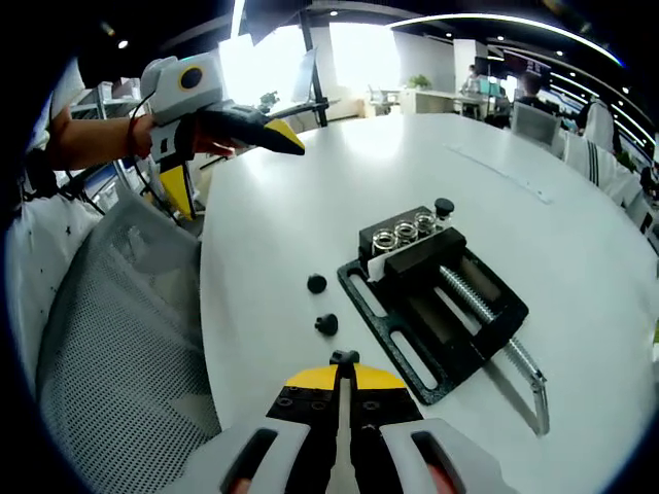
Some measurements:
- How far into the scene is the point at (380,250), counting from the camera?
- roughly 17.2 centimeters
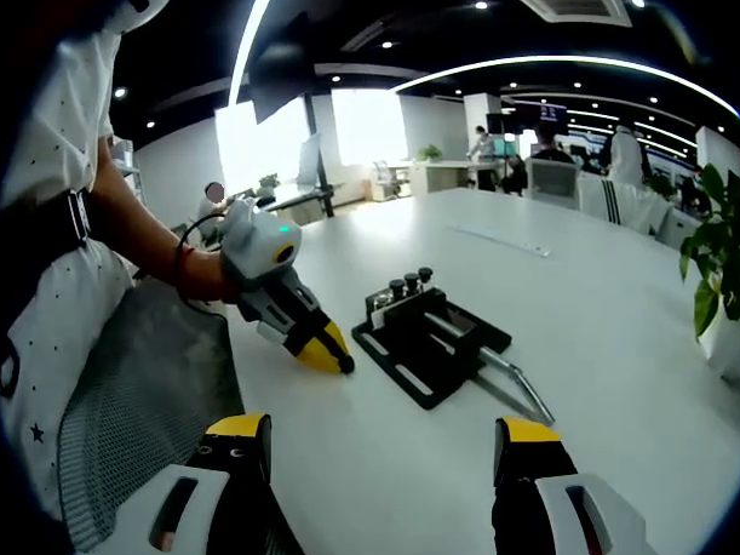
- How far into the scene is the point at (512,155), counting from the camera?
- roughly 327.6 centimeters
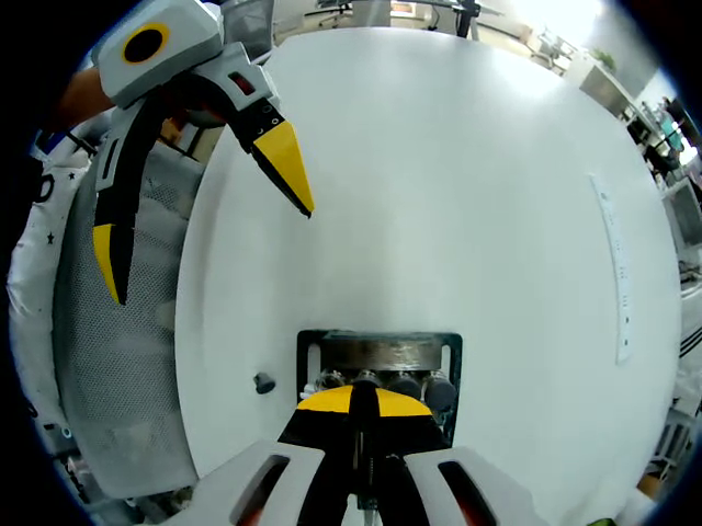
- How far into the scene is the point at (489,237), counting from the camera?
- roughly 20.0 centimeters
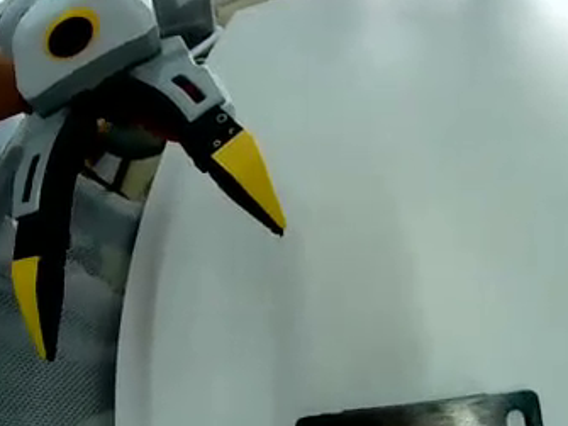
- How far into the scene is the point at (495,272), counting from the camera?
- roughly 19.1 centimeters
